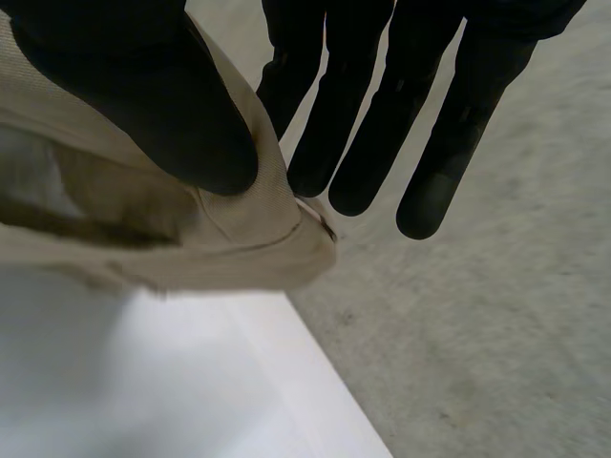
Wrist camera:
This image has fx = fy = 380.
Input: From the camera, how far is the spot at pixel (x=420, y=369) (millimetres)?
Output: Roughly 583 mm
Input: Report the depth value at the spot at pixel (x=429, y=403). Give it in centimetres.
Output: Roughly 57.5 cm
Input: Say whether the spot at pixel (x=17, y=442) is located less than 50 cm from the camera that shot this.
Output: Yes
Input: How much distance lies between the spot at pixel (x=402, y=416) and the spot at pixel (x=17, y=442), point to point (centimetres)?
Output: Roughly 50.5 cm
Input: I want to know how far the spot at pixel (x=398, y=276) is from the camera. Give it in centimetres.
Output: Roughly 60.5 cm
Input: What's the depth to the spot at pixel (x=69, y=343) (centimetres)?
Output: Roughly 34.8 cm
